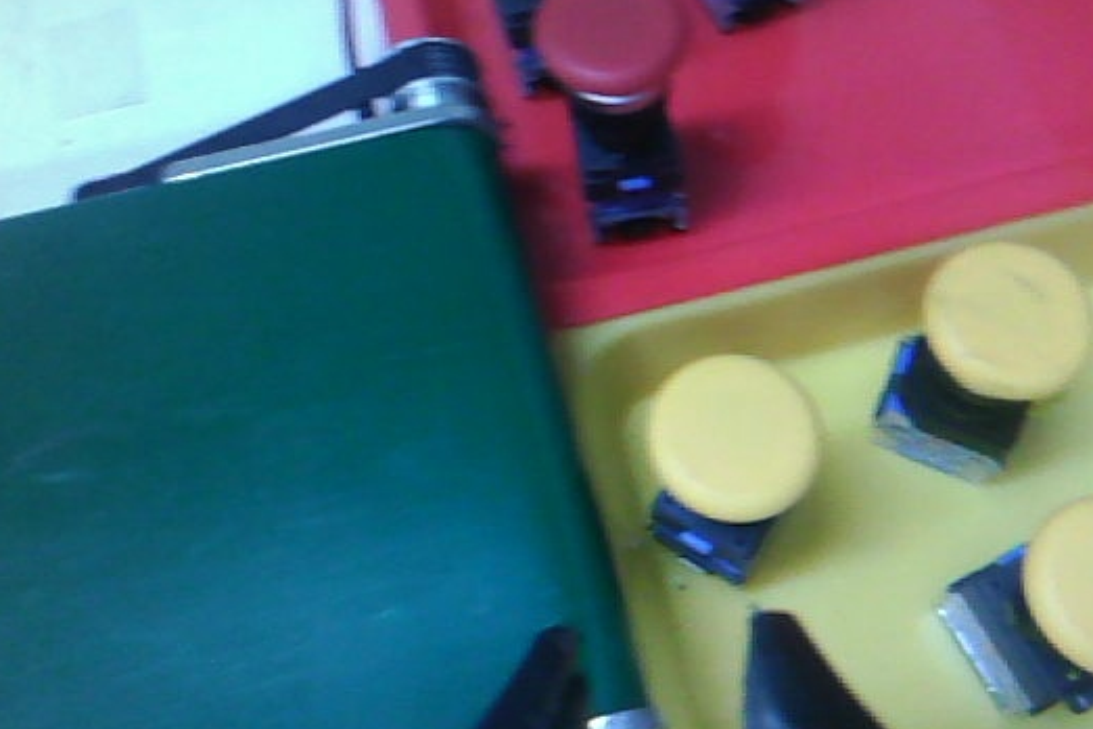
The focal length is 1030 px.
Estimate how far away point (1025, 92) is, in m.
0.341
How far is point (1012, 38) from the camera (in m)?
0.348
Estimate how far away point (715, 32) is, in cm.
34.9
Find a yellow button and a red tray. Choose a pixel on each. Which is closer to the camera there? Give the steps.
Yellow button: pixel (734, 441), depth ~ 22.0 cm
Red tray: pixel (958, 86), depth ~ 34.2 cm
Depths: 22.0 < 34.2
Answer: yellow button
